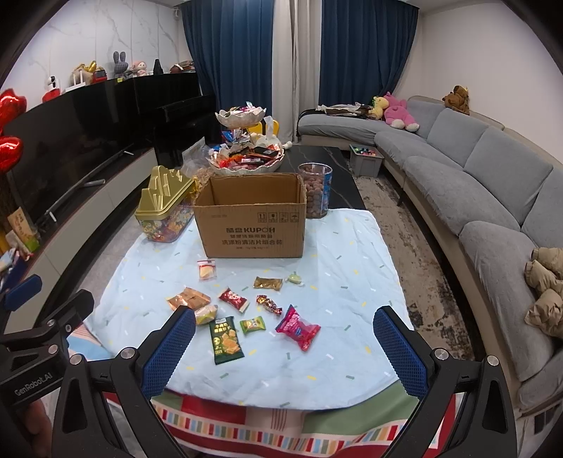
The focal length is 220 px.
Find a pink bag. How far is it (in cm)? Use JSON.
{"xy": [298, 328], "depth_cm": 34.5}
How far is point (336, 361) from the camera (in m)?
0.325
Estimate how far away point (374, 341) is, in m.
0.348
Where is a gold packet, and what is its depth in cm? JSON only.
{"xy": [268, 283], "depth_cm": 45.1}
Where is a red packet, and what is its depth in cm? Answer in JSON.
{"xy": [233, 299], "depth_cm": 40.7}
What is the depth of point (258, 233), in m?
0.460
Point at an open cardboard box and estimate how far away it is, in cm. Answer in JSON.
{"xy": [252, 218], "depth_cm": 43.3}
